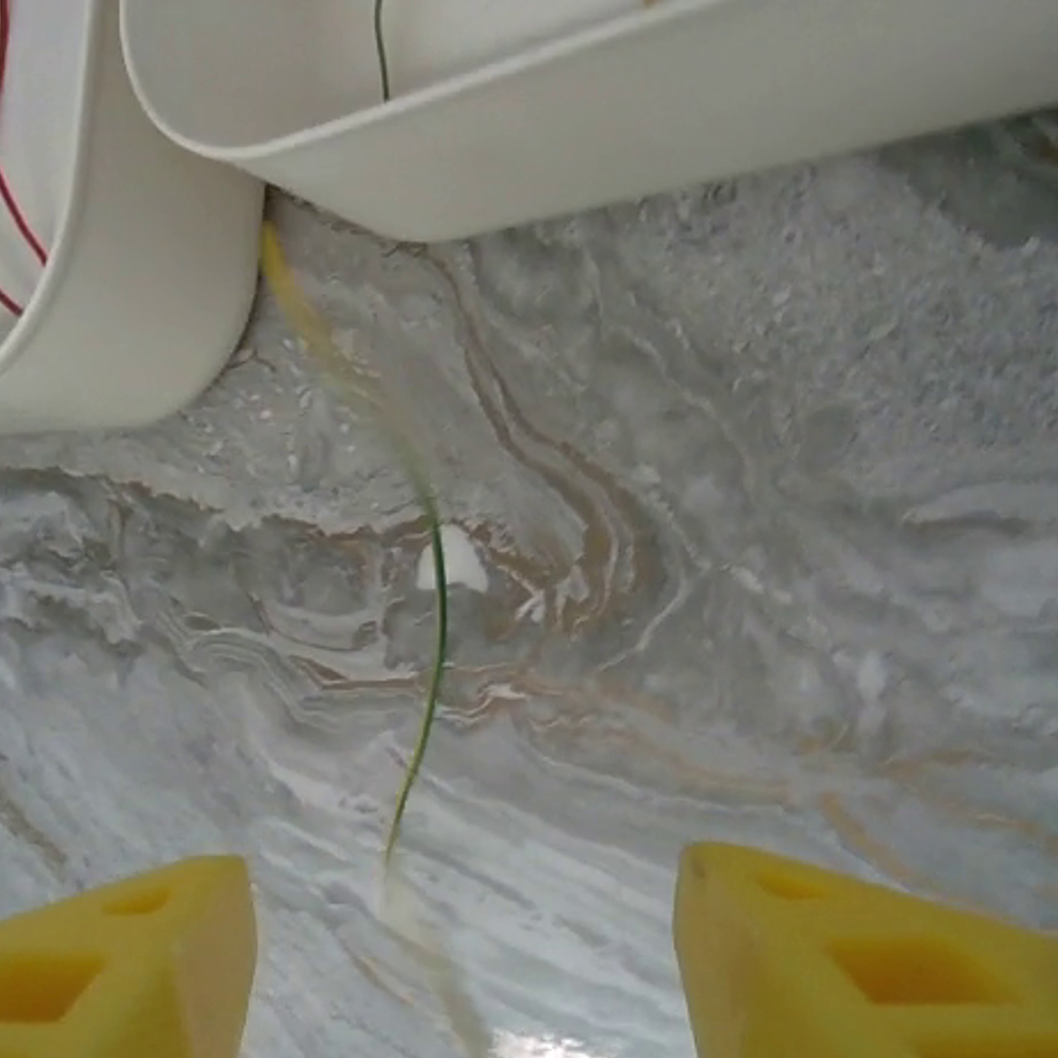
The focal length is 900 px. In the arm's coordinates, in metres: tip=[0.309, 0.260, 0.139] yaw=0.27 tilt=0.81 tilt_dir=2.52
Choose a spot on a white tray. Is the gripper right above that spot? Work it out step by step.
White tray: pixel (534, 109)
Where the gripper would land: (770, 787)
Offset right in the image: about -0.014 m
Offset up in the image: about 0.125 m
Image right, in the arm's axes = (cos(yaw), sin(yaw)) = (cos(0.27), sin(0.27)) = (0.964, 0.267)
Image up, in the arm's axes = (-sin(yaw), cos(yaw)) = (-0.267, 0.964)
Move = offset right * image right + offset up * image up = -0.014 * (0.964, 0.267) + 0.125 * (-0.267, 0.964) = (-0.047, 0.117) m
Target = tip + move = (0.309, 0.260) + (-0.047, 0.117) = (0.262, 0.377) m
Length of the move = sqrt((-0.047)^2 + 0.117^2) = 0.126 m
Lined up (within 0.02 m)? 0.126 >= 0.02, so no
